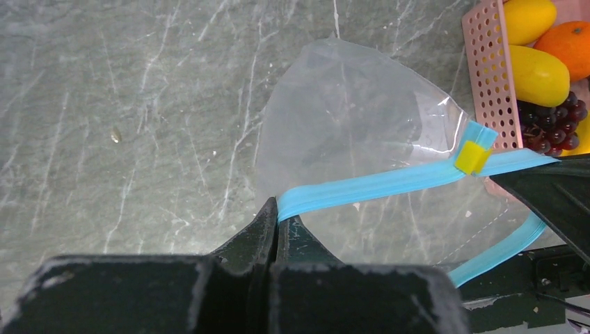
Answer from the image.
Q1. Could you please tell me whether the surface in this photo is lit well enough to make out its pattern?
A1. Yes, the lighting is bright enough for the pale veins on the grey surface to be seen clearly.

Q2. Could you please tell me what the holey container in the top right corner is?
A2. A pink plastic basket

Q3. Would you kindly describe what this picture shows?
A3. A black gripper is holding the blue strip of a clear plastic bag over a grey marble-patterned surface, with a container of fruit nearby.

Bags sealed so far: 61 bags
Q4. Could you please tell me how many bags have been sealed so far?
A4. So far, 61 bags have been sealed.

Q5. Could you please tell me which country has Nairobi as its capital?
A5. Kenya

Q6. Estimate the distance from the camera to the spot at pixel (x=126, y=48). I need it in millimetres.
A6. Roughly 397 mm.

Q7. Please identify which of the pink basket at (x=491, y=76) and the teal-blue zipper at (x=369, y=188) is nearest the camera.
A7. The teal-blue zipper is closer.

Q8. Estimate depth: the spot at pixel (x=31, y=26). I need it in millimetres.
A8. Estimated at 384 mm.

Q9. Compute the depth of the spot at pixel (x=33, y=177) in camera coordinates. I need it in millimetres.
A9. The camera is 394 mm from the spot at pixel (x=33, y=177).

